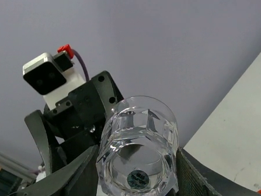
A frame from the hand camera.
Tell me how far it is between the surface at <120, 81> and the surface at <76, 160>. Round it.
64 cm

Tell me how far into the scene the surface at <151, 118> sits, measured from the camera. Round it.
15 cm

How far is the surface at <127, 145> from me, looking through this camera? Round it.
12 cm

If you measured straight from the surface at <70, 178> to the surface at <43, 31> with a ruler, what would you get? Round it.
65 cm

Measure the straight-line distance from the surface at <34, 20> to the surface at <127, 145>. Round it.
63 cm

Depth of the surface at <70, 178> from the viewer? Round it.
9 cm

In terms of distance to the camera, which is greater: the surface at <76, 160> or the surface at <34, 20>?
The surface at <34, 20>

